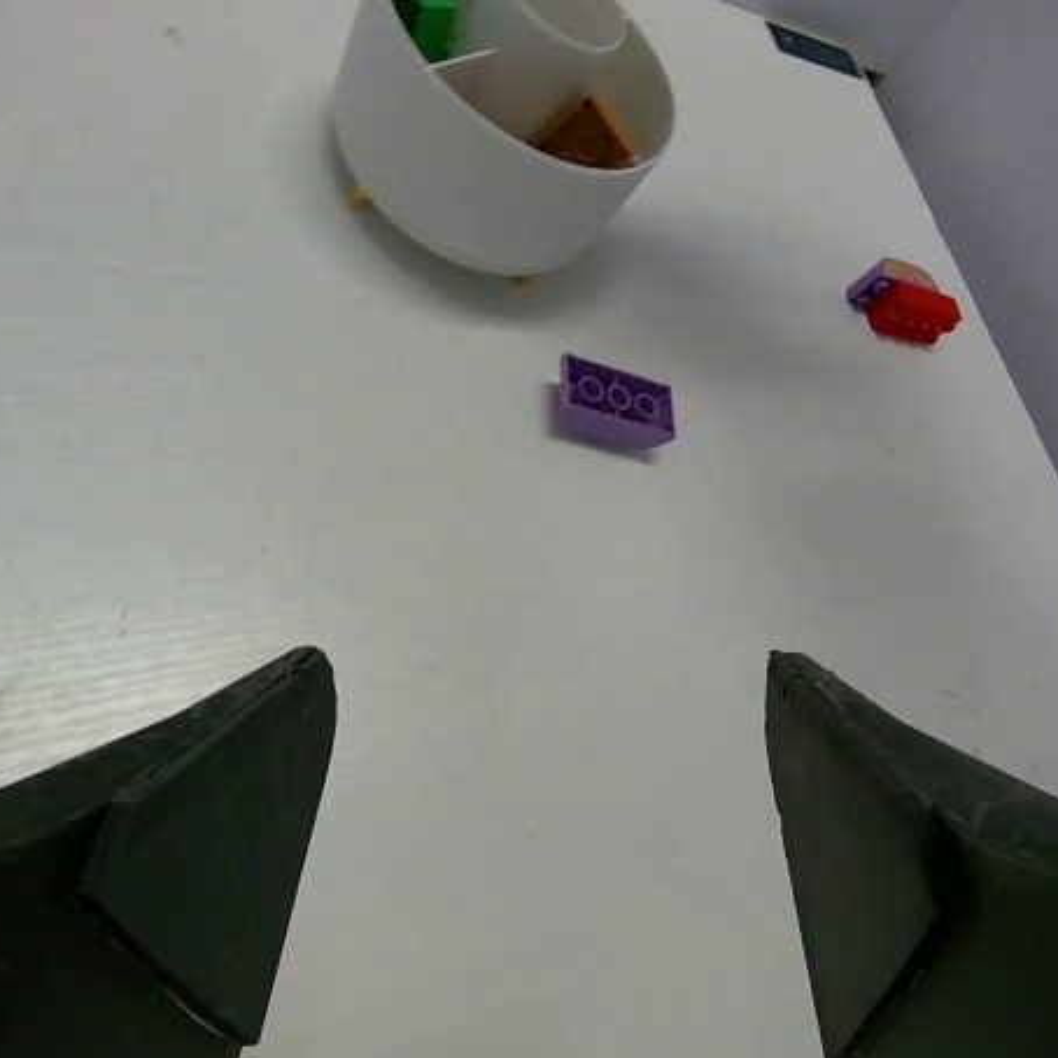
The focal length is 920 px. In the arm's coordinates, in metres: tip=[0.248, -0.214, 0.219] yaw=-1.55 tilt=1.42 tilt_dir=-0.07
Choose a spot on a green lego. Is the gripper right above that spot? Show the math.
Green lego: pixel (434, 40)
Going straight down, the gripper lands at: (239, 874)
Offset right in the picture ~ -0.003 m
Offset up in the picture ~ 0.336 m
Picture right, in the arm's axes = (cos(yaw), sin(yaw)) = (cos(-1.55), sin(-1.55)) = (0.021, -1.000)
Picture up, in the arm's axes = (-sin(yaw), cos(yaw)) = (1.000, 0.021)
Move = offset right * picture right + offset up * picture up = -0.003 * (0.021, -1.000) + 0.336 * (1.000, 0.021) = (0.336, 0.010) m
Goal = tip + move = (0.248, -0.214) + (0.336, 0.010) = (0.584, -0.204) m
Length of the move = sqrt(0.336**2 + 0.010**2) = 0.336 m
Lined up (within 0.02 m)? 0.336 >= 0.02, so no
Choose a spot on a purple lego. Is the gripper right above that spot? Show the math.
Purple lego: pixel (621, 408)
Going straight down, the gripper lands at: (239, 874)
Offset right in the picture ~ 0.132 m
Offset up in the picture ~ 0.229 m
Picture right, in the arm's axes = (cos(yaw), sin(yaw)) = (cos(-1.55), sin(-1.55)) = (0.021, -1.000)
Picture up, in the arm's axes = (-sin(yaw), cos(yaw)) = (1.000, 0.021)
Move = offset right * picture right + offset up * picture up = 0.132 * (0.021, -1.000) + 0.229 * (1.000, 0.021) = (0.232, -0.127) m
Goal = tip + move = (0.248, -0.214) + (0.232, -0.127) = (0.480, -0.341) m
Length of the move = sqrt(0.232**2 + (-0.127)**2) = 0.264 m
Lined up (within 0.02 m)? 0.264 >= 0.02, so no
